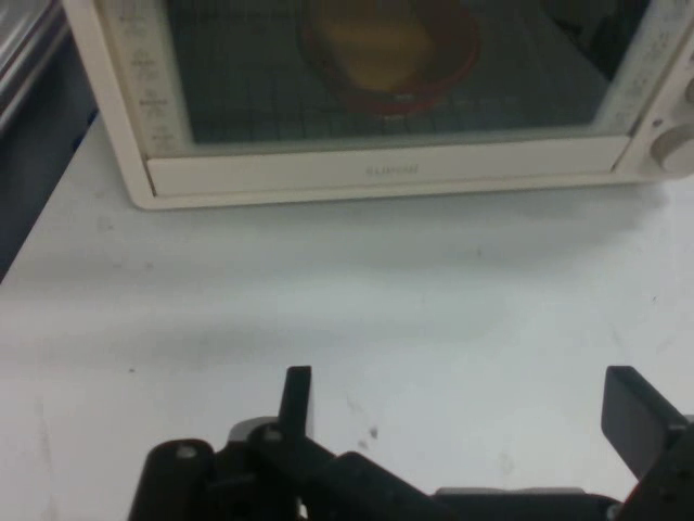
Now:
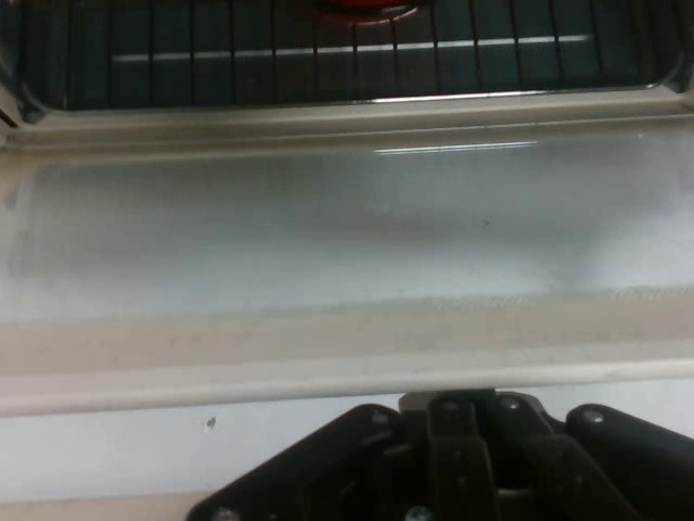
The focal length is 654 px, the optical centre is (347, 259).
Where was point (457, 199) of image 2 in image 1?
[458, 232]
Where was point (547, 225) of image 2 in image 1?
[523, 246]
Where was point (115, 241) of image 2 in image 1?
[217, 261]
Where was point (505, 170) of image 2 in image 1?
[490, 215]
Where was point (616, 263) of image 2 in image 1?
[575, 269]
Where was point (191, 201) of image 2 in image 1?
[271, 236]
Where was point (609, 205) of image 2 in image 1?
[565, 234]
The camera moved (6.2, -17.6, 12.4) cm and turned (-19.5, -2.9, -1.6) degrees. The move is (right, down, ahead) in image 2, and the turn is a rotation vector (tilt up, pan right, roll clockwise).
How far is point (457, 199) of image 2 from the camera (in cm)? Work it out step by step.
Match in image 1: (458, 232)
Lens distortion: small
Without the rotation = (458, 232) rotated by (19.5, 2.9, 1.6) degrees = (507, -1)
Shift in y = -1 - 199 = -200 px
Pixels from centre = -1 - 259 = -260 px
Depth = (focal length * move down - pixels from centre * move ahead) / shift = (654 * (-17.6) - (-260) * 12.4) / (-200) = (-11510.4 - (-3224)) / (-200) = -8286.4 / (-200) = 41.4 cm
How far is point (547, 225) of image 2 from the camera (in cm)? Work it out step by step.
Match in image 1: (523, 246)
Lens distortion: small
Without the rotation = (523, 246) rotated by (19.5, 2.9, 1.6) degrees = (576, 17)
Shift in y = 17 - 225 = -208 px
Pixels from centre = 17 - 259 = -242 px
Depth = (focal length * move down - pixels from centre * move ahead) / shift = (654 * (-17.6) - (-242) * 12.4) / (-208) = (-11510.4 - (-3000.8)) / (-208) = -8509.6 / (-208) = 40.9 cm
